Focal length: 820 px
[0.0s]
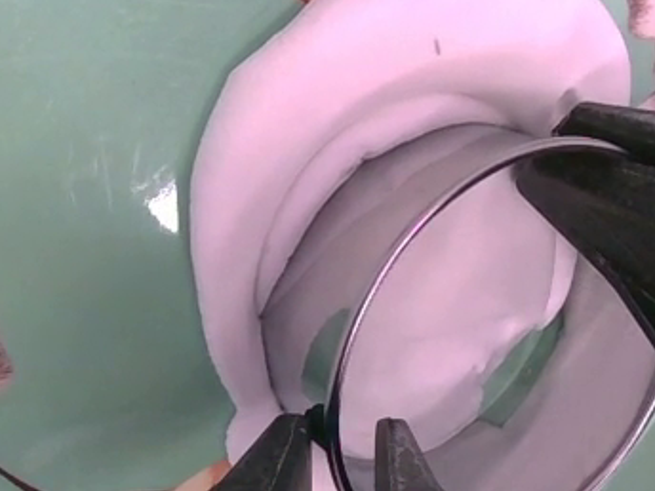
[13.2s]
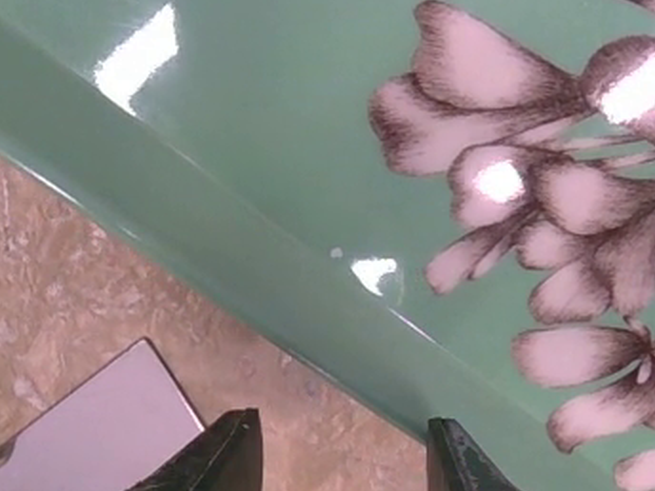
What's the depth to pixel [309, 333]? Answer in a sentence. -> The depth is 6.2 inches.
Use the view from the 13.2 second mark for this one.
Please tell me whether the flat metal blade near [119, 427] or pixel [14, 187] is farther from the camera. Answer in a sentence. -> The flat metal blade near [119, 427] lies farther out.
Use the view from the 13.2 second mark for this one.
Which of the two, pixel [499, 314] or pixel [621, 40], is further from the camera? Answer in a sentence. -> I'd go with pixel [499, 314].
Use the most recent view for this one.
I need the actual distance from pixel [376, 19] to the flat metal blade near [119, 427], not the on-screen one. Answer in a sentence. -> I get 3.9 inches.
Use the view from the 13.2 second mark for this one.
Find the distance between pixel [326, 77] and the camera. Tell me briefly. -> 5.4 inches, roughly.
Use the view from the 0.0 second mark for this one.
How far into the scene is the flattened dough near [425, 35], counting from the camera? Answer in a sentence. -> I'd estimate 5.8 inches.
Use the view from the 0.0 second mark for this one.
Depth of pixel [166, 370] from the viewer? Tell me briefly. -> Maybe 6.0 inches.
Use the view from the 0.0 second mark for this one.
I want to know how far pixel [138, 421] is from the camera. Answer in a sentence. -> It's roughly 6.0 inches from the lens.
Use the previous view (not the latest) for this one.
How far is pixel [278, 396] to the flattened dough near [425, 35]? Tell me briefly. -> Around 2.9 inches, point to point.
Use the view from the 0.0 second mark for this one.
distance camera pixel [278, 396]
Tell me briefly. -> Depth: 6.3 inches.
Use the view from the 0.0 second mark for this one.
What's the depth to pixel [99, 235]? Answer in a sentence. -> That's 5.5 inches.
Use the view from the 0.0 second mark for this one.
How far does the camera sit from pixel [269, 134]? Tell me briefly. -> Somewhere near 5.5 inches.
